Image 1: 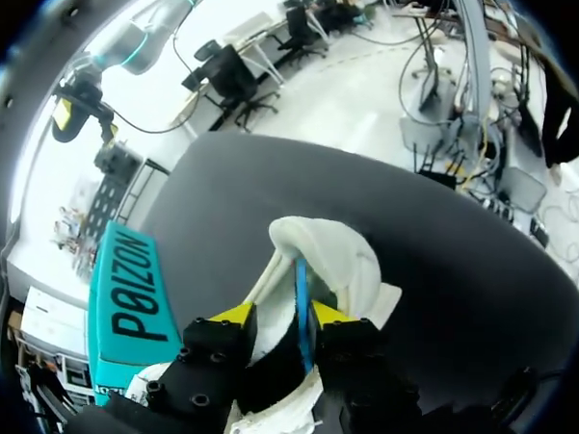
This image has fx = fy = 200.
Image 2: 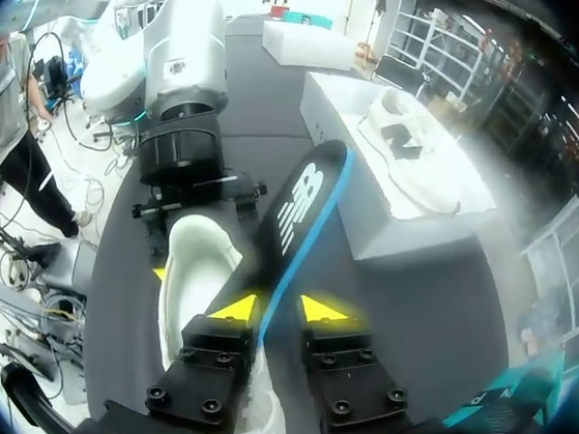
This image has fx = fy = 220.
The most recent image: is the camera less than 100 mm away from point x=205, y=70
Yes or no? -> no
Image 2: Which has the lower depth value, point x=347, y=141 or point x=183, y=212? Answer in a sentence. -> Out of point x=347, y=141 and point x=183, y=212, closest to the camera is point x=183, y=212.
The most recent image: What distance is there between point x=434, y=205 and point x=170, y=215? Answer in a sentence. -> distance from point x=434, y=205 to point x=170, y=215 is roughly 393 mm
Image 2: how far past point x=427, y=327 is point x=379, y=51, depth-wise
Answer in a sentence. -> The difference in camera distance, point x=379, y=51 minus point x=427, y=327, is 2847 mm.
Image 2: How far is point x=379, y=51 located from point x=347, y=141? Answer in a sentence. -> In the real scene, point x=379, y=51 and point x=347, y=141 are separated by 4523 mm, point to point.
